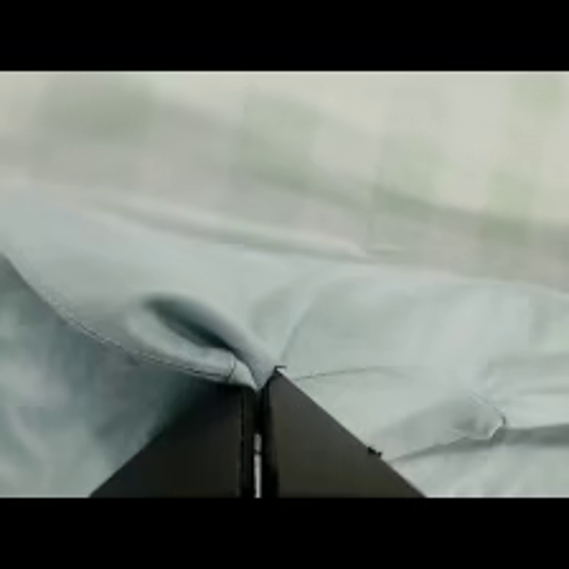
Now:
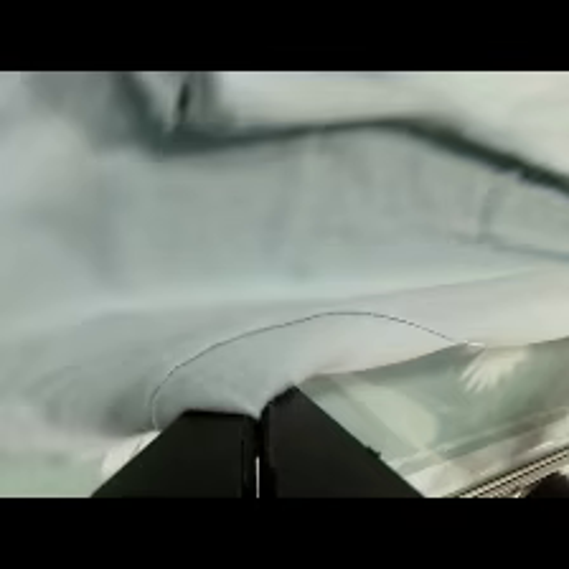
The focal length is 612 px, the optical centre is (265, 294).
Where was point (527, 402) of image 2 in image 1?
out of view
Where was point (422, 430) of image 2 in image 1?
out of view
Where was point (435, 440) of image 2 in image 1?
out of view
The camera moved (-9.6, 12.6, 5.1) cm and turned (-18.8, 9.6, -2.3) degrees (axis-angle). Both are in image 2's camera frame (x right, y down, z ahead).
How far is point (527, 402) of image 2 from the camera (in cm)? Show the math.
In image 1: out of view, so can't triangulate
Depth by eye ≈ 59.2 cm
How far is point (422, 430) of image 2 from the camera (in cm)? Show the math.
In image 1: out of view, so can't triangulate
Depth by eye ≈ 48.9 cm
